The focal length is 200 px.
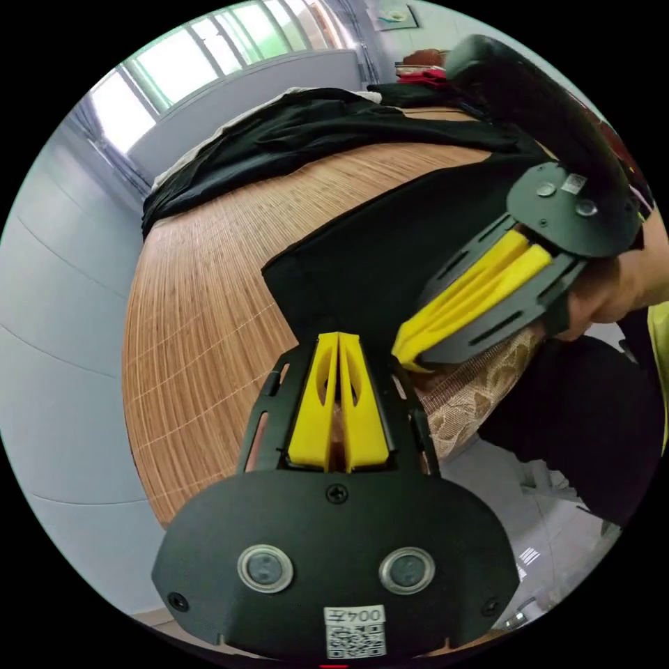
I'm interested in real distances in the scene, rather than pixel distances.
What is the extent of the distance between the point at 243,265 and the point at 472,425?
19.36 inches

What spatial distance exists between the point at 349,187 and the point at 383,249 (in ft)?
0.879

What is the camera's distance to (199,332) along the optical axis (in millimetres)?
328

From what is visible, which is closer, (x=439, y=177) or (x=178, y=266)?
(x=439, y=177)

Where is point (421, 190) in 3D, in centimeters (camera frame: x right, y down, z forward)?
(16.5, -28.8, 29.2)

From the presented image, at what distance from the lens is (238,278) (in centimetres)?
35.8

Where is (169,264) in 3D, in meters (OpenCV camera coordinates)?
(-0.521, -0.237, 0.454)

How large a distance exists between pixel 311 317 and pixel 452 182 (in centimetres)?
40.7

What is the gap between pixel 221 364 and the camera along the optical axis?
0.291 metres

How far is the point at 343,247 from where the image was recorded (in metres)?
0.292

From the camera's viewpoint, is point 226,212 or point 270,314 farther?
point 226,212

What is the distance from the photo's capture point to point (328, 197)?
1.296ft

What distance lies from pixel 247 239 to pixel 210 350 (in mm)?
277

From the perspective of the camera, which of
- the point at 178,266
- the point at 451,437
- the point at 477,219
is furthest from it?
the point at 178,266

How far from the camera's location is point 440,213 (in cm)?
27.8

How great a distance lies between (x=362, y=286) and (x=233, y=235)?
395mm

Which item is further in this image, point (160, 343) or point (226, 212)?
point (226, 212)

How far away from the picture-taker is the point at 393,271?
26.2 centimetres

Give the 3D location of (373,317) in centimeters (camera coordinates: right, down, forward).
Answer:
(4.7, -2.9, 24.7)

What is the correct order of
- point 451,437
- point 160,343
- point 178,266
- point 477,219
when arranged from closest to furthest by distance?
point 451,437
point 477,219
point 160,343
point 178,266

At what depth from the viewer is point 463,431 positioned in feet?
0.687

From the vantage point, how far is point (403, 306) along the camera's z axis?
0.242 metres

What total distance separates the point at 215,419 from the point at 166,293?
389 mm
